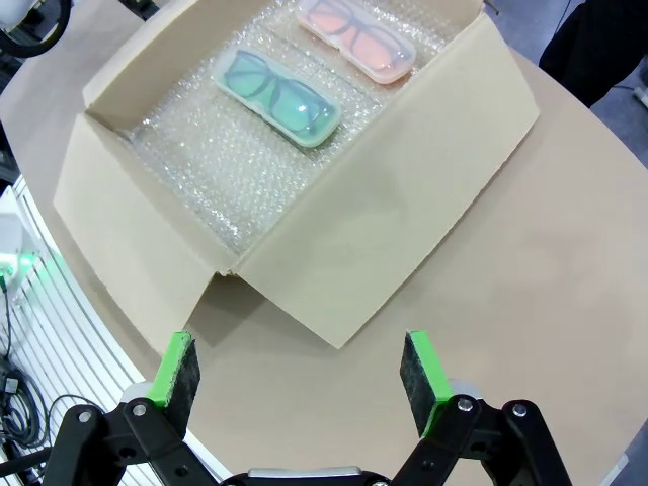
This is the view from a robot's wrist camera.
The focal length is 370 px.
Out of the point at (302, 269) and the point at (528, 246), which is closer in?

When the point at (302, 269) and the point at (528, 246) are compared by distance to the camera, the closer is the point at (302, 269).

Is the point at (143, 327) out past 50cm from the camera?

No

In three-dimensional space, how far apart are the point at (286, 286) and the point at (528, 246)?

distance from the point at (286, 286) to the point at (528, 246) is roughly 24.4cm

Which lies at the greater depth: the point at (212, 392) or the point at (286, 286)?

Between the point at (212, 392) and the point at (286, 286), the object deeper in the scene is the point at (212, 392).

